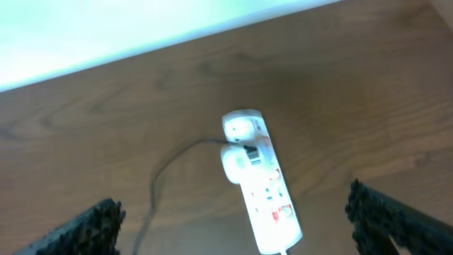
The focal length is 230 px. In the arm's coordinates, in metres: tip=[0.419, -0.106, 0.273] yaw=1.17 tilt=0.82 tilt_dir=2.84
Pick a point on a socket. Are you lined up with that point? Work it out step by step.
Socket: pixel (265, 195)
Going straight down, the gripper lands at: (243, 216)
Offset right in the picture ≈ 0.035 m
Offset up in the picture ≈ 0.031 m
Picture right, in the arm's axes = (cos(yaw), sin(yaw)) = (cos(1.17), sin(1.17)) = (0.390, 0.921)
Picture up, in the arm's axes = (-sin(yaw), cos(yaw)) = (-0.921, 0.390)
Move = offset right × picture right + offset up × picture up = 0.035 × (0.390, 0.921) + 0.031 × (-0.921, 0.390) = (-0.015, 0.044) m
Goal = tip + move = (0.419, -0.106) + (-0.015, 0.044) = (0.404, -0.062) m
Length of the move = √((-0.015)² + 0.044²) = 0.046 m
Lined up (within 0.02 m)? 0.046 ≥ 0.02, so no
